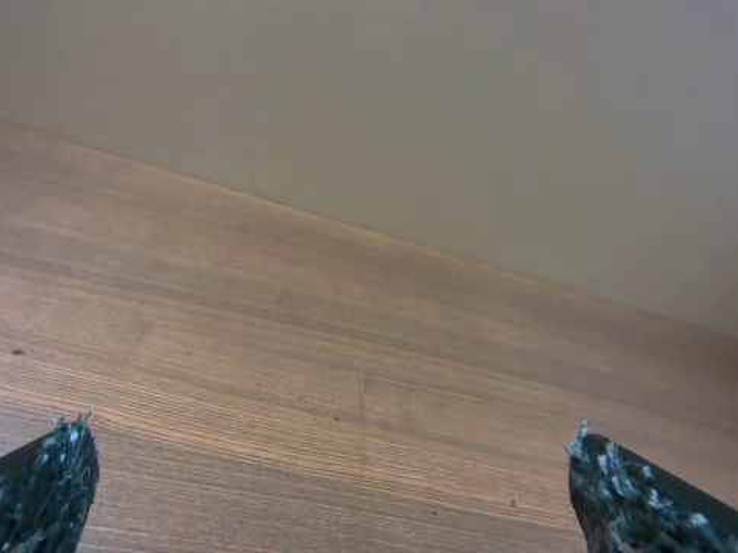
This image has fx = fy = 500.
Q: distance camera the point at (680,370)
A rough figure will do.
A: 597 mm
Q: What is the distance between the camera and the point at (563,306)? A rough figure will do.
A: 636 mm
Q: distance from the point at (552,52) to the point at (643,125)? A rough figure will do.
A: 143 mm
